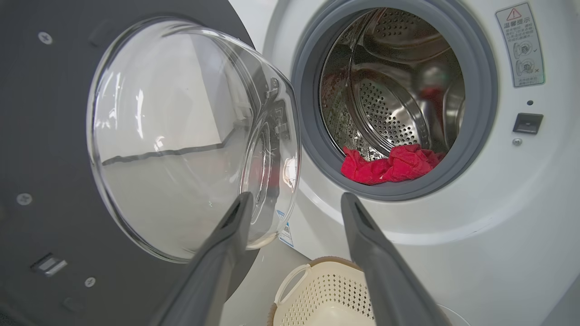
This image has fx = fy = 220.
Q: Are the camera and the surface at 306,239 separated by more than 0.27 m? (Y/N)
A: Y
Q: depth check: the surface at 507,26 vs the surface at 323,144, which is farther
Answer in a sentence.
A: The surface at 323,144 is further away.
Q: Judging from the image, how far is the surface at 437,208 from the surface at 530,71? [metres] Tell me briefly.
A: Somewhere around 0.202 m.
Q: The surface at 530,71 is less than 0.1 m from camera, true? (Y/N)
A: N
